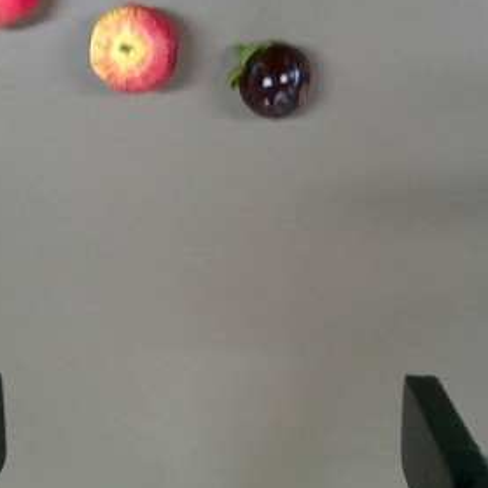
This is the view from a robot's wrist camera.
> For a narrow frame that holds only half the photo, left or right, which half should go in so the apple is included?
1. left
2. right
1
> Compared with the left side of the image, does the right side show more or less of the apple?
1. more
2. less
2
